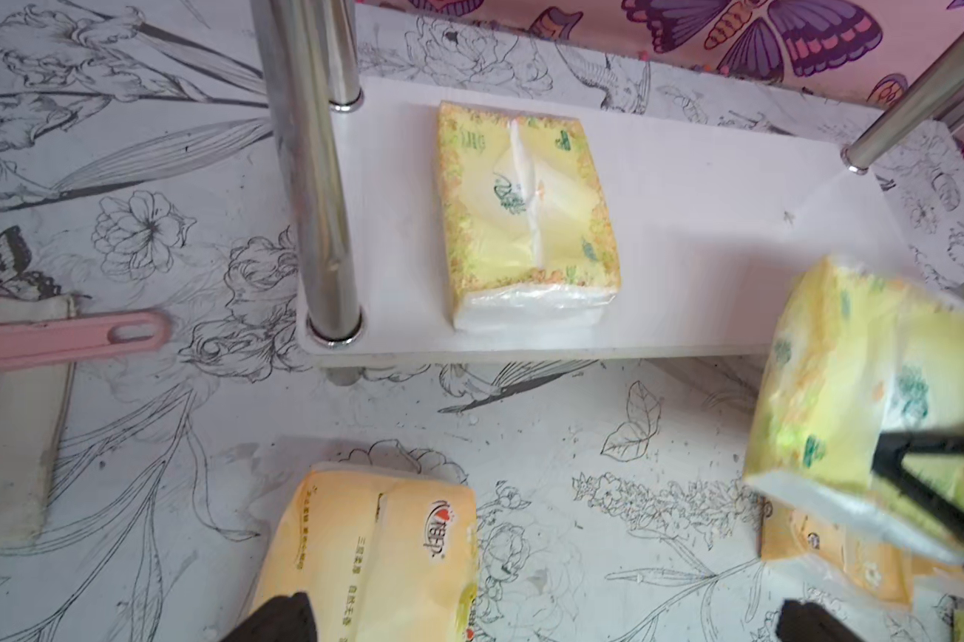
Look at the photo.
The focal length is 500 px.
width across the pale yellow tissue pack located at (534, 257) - 97 mm
